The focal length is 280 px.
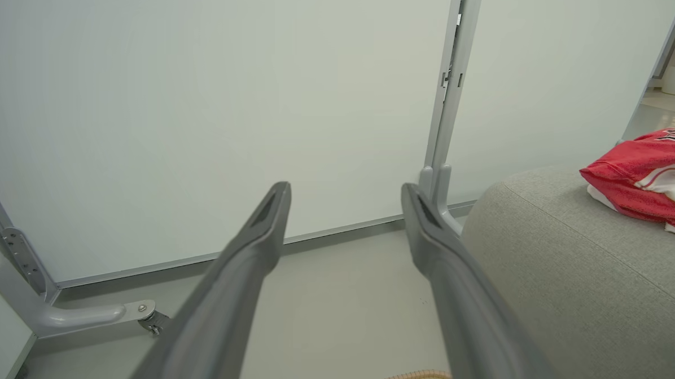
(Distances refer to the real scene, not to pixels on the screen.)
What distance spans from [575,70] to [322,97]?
32.55 inches

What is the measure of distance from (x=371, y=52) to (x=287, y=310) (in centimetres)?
61.5

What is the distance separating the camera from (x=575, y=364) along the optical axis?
0.394 metres

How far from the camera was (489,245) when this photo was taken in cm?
54.1

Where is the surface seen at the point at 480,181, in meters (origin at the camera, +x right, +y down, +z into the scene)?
(0.477, -0.027, 0.915)

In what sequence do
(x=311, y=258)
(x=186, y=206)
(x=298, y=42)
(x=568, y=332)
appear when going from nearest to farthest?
(x=568, y=332) < (x=298, y=42) < (x=186, y=206) < (x=311, y=258)

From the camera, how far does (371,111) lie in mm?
660

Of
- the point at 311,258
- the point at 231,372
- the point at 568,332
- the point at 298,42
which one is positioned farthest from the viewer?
the point at 311,258

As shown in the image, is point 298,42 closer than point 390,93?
Yes

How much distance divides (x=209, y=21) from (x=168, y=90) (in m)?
0.145

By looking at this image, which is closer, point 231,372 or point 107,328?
point 231,372

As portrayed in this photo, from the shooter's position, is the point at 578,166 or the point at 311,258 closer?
the point at 578,166

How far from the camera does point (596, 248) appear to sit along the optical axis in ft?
1.260

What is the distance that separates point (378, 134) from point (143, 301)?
0.646m

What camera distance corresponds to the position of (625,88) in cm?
95.4

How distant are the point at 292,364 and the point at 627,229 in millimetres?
607

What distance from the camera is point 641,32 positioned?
2.773ft

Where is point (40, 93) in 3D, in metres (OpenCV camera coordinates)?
(-0.498, -0.160, 0.430)

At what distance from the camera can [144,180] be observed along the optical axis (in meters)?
0.556

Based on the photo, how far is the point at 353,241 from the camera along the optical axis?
85.9cm

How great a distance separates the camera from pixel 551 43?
0.741m

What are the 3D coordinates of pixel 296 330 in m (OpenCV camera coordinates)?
(-0.088, 0.307, 0.612)

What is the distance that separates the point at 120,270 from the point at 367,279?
1.950 ft
